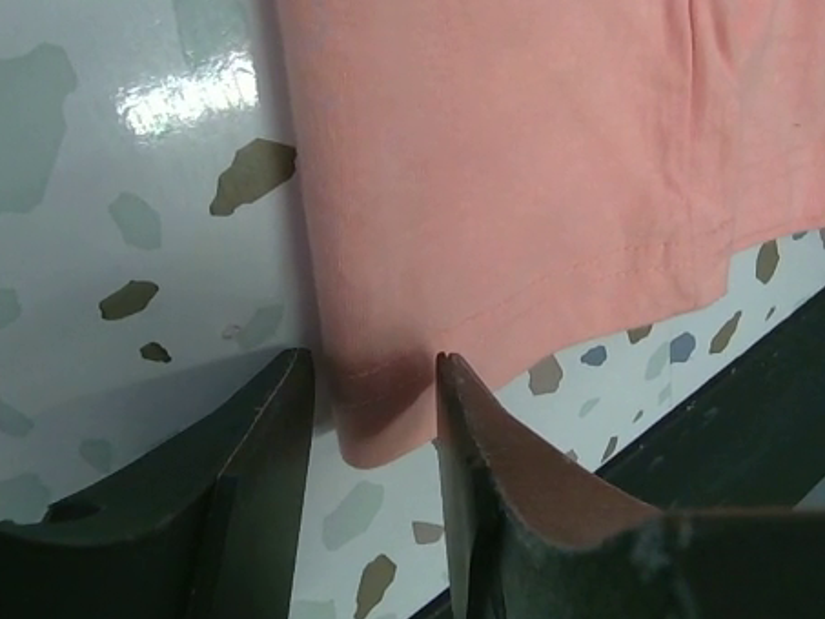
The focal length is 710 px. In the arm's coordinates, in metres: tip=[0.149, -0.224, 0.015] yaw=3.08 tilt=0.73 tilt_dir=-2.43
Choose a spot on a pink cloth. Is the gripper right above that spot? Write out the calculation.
Pink cloth: at (587, 31)
Going straight down, the gripper lands at: (367, 360)
Error right in the picture ≈ 0.060 m
Error up in the picture ≈ 0.065 m
Picture right, in the arm's axes = (cos(yaw), sin(yaw)) = (cos(3.08), sin(3.08)) = (-0.998, 0.062)
Picture up, in the arm's axes = (-sin(yaw), cos(yaw)) = (-0.062, -0.998)
Move = error right · picture right + error up · picture up = 0.060 · (-0.998, 0.062) + 0.065 · (-0.062, -0.998) = (-0.064, -0.061) m
Target = tip + move = (0.149, -0.224) + (-0.064, -0.061) = (0.085, -0.285) m
Length of the move = √((-0.064)² + (-0.061)²) = 0.088 m
Lined up (within 0.02 m)? 0.088 ≥ 0.02, so no
